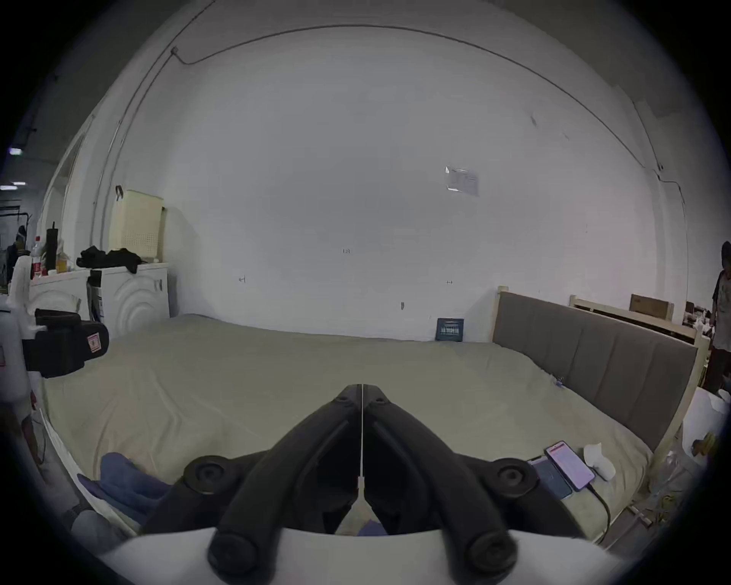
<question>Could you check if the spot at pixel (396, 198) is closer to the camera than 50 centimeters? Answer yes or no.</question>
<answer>No.</answer>
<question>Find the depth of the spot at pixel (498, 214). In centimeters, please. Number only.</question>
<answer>116.1</answer>
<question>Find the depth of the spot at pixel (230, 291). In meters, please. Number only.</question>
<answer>1.203</answer>
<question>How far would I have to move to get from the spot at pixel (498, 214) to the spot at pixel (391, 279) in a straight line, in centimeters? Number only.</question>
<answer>82.9</answer>
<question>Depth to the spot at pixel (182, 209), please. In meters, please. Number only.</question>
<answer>1.136</answer>
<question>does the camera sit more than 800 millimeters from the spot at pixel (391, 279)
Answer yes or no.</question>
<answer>Yes.</answer>
